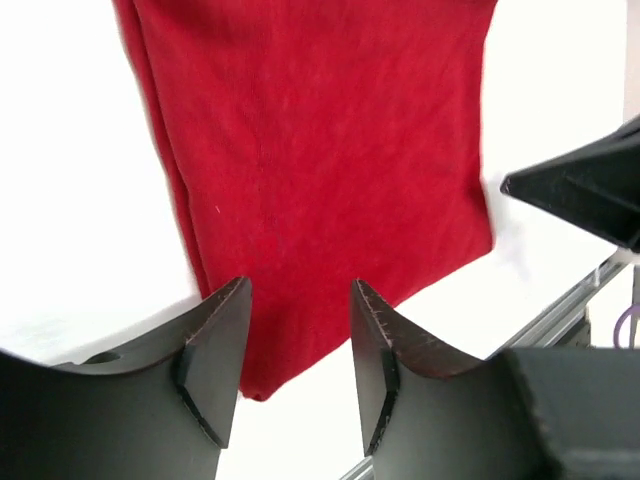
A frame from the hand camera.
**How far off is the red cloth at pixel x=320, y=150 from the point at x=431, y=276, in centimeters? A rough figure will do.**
~13 centimeters

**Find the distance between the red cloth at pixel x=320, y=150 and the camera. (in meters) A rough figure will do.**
~0.21 meters

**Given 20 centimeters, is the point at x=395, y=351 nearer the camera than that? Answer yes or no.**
Yes

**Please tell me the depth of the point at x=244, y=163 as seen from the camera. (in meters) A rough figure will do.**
~0.18 meters

